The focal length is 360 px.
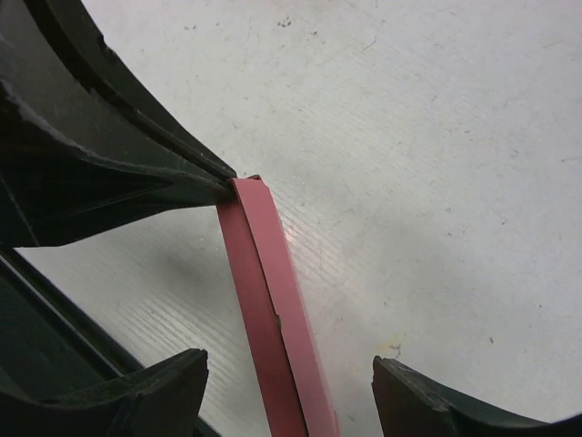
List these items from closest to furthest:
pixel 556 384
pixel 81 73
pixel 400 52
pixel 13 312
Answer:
pixel 81 73, pixel 556 384, pixel 13 312, pixel 400 52

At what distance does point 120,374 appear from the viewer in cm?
22.5

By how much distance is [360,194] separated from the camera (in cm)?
25.2

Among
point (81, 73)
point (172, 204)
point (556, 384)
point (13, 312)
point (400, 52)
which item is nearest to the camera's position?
point (81, 73)

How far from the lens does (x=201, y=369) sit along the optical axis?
0.414 ft

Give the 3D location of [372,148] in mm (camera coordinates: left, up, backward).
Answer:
(-61, 50, -262)

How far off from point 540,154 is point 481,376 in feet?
0.53

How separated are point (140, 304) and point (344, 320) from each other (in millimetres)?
134

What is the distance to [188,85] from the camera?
0.933 ft

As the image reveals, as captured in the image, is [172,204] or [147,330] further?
[147,330]

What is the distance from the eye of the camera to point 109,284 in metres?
0.24

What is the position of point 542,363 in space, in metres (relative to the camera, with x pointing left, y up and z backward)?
(-0.155, -0.089, -0.216)

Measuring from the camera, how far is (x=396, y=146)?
26.2 cm

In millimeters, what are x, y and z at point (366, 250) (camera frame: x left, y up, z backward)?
(-52, -22, -241)

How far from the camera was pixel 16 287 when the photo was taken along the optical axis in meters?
0.24

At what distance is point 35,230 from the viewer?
0.12 meters

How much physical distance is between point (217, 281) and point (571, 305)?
0.748ft

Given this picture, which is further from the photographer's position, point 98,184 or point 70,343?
point 70,343

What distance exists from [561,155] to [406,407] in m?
0.24

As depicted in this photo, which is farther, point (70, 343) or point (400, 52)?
point (400, 52)

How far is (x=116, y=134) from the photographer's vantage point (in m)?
0.10

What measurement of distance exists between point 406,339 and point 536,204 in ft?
0.43

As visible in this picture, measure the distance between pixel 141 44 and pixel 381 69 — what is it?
20.0cm
